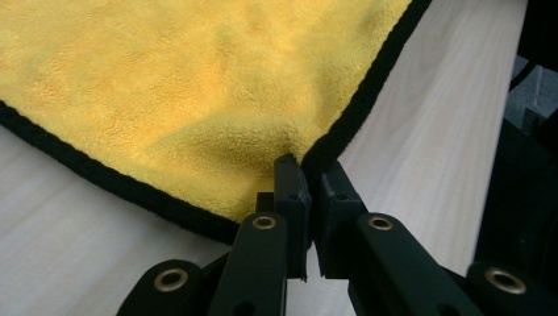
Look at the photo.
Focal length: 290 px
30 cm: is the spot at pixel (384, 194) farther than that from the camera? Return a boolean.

False

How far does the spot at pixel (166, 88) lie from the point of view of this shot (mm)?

171

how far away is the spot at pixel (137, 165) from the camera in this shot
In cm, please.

13.8

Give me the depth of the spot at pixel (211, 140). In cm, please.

14.2

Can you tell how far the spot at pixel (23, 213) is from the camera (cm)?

12.9

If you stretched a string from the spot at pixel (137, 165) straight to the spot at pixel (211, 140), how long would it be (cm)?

3.7

